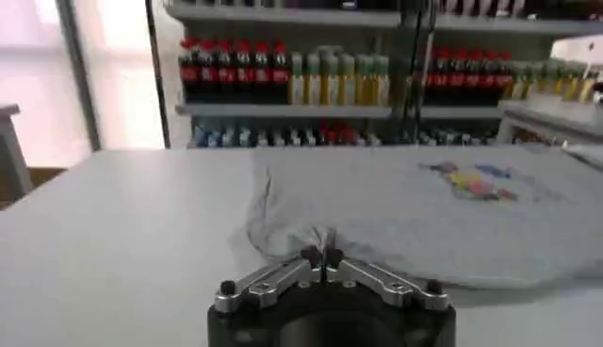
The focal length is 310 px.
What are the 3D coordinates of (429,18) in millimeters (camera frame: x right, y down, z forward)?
(453, -568, 1103)

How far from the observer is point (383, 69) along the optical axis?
1280 mm

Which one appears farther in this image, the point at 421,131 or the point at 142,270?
the point at 421,131

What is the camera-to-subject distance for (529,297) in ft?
0.771

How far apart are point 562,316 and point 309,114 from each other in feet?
3.759

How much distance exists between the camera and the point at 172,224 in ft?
1.025

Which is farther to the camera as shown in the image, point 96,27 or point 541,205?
point 96,27

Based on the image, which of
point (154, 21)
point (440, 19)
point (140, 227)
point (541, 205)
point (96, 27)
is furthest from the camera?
point (96, 27)

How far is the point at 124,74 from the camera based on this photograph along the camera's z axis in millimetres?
1758

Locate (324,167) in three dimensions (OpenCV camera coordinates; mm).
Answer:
(34, -15, 474)

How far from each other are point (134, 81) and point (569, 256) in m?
2.023

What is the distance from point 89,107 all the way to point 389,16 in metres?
1.686

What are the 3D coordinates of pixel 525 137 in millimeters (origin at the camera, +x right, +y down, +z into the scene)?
(1051, -189, 1453)

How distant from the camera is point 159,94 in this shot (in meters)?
1.116

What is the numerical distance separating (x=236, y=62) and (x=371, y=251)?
3.664 ft

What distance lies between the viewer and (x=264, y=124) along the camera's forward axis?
1.518 m

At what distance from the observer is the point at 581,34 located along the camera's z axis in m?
1.412

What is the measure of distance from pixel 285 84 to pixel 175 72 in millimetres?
437

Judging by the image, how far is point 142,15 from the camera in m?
1.657

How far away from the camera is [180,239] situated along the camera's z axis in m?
0.290

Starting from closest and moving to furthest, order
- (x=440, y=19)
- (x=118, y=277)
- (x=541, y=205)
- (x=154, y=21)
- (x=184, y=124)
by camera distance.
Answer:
1. (x=118, y=277)
2. (x=541, y=205)
3. (x=154, y=21)
4. (x=440, y=19)
5. (x=184, y=124)

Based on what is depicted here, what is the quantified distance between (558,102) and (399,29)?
0.625 m

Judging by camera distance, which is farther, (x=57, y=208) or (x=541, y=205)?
(x=541, y=205)
